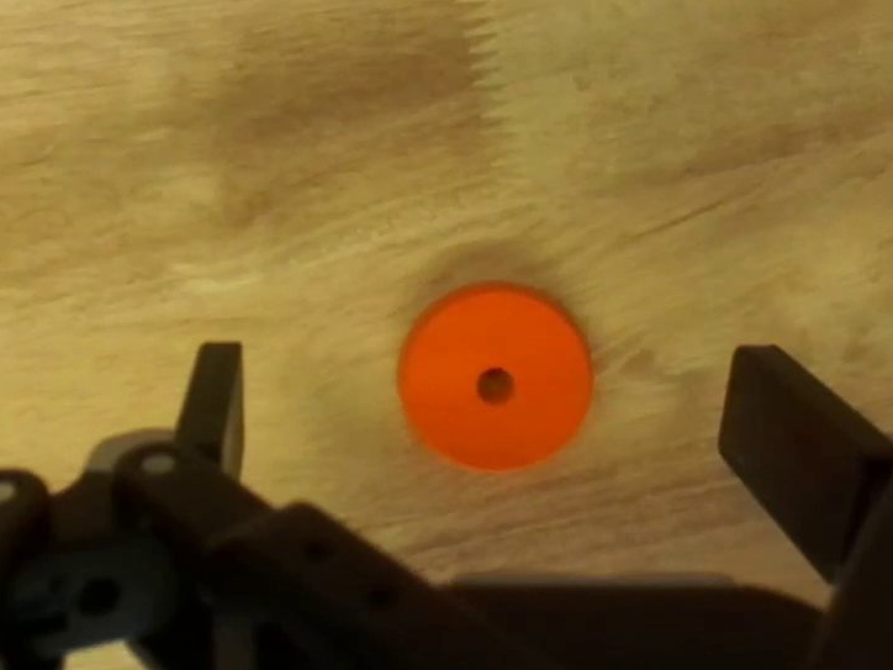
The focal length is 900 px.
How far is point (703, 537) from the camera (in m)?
0.184
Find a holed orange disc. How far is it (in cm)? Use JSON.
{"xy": [495, 341], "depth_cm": 17.4}
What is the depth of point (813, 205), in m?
0.173
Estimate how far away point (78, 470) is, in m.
0.194
